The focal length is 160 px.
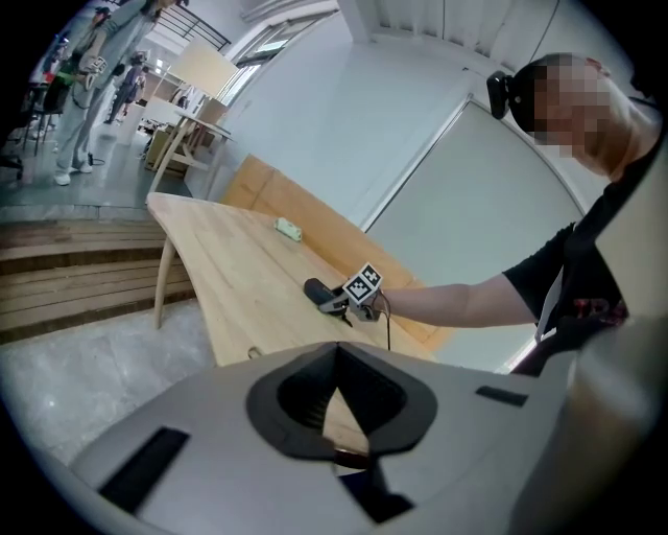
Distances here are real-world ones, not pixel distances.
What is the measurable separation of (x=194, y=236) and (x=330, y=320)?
0.477 metres

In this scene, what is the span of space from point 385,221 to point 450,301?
789 millimetres

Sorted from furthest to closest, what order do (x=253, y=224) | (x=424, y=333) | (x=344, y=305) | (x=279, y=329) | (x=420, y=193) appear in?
(x=420, y=193), (x=424, y=333), (x=253, y=224), (x=344, y=305), (x=279, y=329)

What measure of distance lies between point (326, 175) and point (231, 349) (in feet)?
3.422

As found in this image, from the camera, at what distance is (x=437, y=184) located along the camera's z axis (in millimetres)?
872

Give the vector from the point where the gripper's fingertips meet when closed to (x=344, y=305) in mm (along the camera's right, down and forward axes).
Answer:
(27, 60, 364)

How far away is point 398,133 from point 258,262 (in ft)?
3.563

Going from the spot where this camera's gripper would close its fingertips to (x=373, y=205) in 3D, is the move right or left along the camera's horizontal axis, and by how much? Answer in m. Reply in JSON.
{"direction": "right", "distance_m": 0.220}

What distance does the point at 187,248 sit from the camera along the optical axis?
0.308 meters

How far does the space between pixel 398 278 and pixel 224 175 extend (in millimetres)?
1617

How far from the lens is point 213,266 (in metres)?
0.332

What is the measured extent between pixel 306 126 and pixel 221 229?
3.543 feet

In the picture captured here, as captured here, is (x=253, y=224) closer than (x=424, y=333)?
Yes

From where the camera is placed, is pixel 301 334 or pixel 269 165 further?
pixel 269 165

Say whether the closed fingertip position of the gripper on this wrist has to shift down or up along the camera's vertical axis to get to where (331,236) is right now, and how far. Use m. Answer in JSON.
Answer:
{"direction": "up", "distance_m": 0.240}

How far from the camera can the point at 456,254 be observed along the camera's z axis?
0.876 meters

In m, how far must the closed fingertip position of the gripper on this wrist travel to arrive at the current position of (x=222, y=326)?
0.253

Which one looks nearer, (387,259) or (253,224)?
(253,224)

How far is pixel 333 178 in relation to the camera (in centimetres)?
92.3

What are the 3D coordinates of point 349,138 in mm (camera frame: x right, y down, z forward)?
(103, -862, 867)

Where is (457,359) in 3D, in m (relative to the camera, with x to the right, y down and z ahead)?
(0.913, 0.674, 0.884)

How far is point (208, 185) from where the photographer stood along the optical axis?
3.447 feet

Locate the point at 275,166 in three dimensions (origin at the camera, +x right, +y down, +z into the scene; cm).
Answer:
(-45.5, -79.4, 106.0)

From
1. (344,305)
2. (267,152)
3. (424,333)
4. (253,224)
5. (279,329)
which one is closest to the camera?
(279,329)

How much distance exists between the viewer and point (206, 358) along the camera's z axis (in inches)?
27.86

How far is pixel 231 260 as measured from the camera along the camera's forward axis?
0.398 metres

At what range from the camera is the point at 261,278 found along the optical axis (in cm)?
43.0
